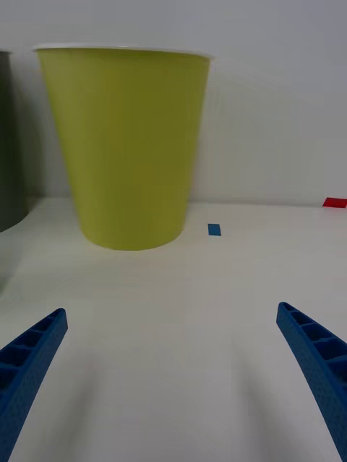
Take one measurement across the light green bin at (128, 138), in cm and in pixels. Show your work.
Actual size: about 22.7 cm
Edge pixels: (111, 247), (123, 48)
Size in pixels = sqrt((123 - 111)^2 + (247 - 48)^2) = 199 px
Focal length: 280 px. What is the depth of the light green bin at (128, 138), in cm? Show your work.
Distance = focal length * actual size / size in pixels = 280 * 22.7 / 199 = 31.9 cm
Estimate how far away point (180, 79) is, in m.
0.278
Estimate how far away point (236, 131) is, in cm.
45.5
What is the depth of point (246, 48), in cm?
39.9
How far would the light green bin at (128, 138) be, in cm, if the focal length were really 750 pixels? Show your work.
Distance = focal length * actual size / size in pixels = 750 * 22.7 / 199 = 85.6 cm
